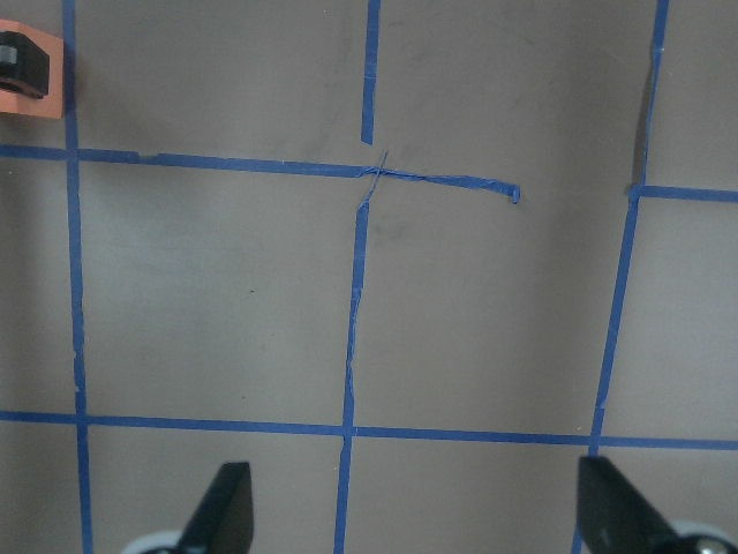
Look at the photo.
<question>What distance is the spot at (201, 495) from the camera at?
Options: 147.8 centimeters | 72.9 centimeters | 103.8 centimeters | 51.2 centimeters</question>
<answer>51.2 centimeters</answer>
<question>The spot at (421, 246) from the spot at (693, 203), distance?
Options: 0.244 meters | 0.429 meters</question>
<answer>0.244 meters</answer>
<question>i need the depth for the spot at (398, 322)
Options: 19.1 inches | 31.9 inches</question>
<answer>19.1 inches</answer>
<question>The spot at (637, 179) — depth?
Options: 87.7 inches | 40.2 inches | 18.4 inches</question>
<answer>18.4 inches</answer>
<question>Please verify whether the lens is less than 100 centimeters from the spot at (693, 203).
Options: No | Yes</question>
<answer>Yes</answer>
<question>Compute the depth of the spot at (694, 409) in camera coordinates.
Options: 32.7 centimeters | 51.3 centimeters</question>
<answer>51.3 centimeters</answer>
